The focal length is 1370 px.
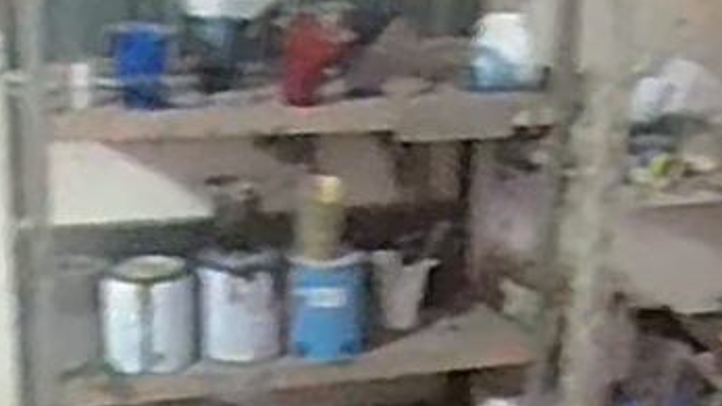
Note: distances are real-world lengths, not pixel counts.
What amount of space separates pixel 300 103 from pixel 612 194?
0.432 metres

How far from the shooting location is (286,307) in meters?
1.813

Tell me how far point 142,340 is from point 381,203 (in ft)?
1.529

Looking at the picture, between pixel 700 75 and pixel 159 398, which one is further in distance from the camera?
pixel 700 75

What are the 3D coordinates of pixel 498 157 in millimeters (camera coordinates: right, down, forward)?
(226, -74, 2267)

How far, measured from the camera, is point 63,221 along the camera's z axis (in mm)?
1833

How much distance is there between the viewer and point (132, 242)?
73.26 inches

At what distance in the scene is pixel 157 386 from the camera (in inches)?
69.85

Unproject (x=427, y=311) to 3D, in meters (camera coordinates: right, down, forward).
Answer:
(0.100, 0.163, 2.050)

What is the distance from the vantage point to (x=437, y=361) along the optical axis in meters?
1.886

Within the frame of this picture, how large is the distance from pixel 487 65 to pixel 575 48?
0.516 ft

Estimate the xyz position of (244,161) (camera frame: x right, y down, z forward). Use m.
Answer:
(-0.157, -0.056, 1.845)

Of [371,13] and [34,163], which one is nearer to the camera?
[34,163]

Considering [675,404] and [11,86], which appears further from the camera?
[675,404]

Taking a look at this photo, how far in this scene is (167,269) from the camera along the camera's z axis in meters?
1.803

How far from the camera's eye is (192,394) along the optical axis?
180.1 centimetres

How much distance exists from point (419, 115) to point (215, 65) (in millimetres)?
273

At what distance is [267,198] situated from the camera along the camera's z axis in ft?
6.105

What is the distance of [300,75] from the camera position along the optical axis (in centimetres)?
179.1

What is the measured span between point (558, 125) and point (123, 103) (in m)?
0.595

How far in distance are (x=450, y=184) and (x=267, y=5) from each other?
40.9 centimetres
